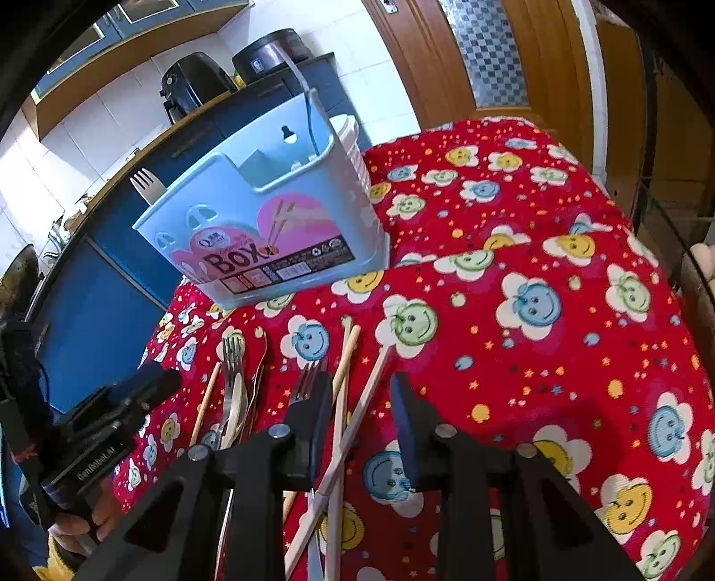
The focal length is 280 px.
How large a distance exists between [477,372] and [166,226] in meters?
0.236

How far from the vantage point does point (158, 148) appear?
44.6 cm

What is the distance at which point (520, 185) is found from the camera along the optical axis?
0.654 feet

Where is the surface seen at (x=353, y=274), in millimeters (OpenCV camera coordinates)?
(-4, -27, 202)

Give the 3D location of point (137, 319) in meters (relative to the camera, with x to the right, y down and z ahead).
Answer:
(-0.526, 0.020, 0.497)

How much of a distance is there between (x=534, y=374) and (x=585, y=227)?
0.428 feet

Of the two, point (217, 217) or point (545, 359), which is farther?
point (217, 217)

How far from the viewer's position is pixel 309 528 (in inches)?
4.45

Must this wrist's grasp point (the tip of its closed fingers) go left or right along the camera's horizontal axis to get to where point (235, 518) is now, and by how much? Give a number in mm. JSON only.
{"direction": "left", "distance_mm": 29}

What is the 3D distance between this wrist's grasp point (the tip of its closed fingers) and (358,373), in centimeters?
3.3

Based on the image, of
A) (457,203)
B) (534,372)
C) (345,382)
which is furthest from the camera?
(457,203)

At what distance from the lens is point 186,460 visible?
0.061 metres

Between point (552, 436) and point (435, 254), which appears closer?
point (552, 436)

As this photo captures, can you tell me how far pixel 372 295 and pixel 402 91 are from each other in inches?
50.89

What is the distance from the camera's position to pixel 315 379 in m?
0.112

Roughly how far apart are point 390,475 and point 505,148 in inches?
12.75

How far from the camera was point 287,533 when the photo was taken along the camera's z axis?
11.6 centimetres

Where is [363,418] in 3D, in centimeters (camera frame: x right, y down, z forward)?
(0.3, 6.0, 14.4)

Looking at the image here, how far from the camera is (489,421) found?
113 mm

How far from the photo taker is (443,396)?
13.1 centimetres

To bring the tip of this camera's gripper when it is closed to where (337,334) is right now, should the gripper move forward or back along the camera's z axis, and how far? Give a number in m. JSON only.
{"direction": "forward", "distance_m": 0.054}

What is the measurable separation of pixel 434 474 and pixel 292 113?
0.214 meters

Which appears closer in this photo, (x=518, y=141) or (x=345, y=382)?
(x=345, y=382)

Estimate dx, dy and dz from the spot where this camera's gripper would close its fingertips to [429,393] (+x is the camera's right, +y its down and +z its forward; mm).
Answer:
(36, 7, 7)

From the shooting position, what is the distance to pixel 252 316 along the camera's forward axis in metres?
0.217

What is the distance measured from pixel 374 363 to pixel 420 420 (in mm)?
78

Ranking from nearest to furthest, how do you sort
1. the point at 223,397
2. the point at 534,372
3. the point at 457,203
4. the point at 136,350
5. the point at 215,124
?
1. the point at 534,372
2. the point at 223,397
3. the point at 457,203
4. the point at 136,350
5. the point at 215,124
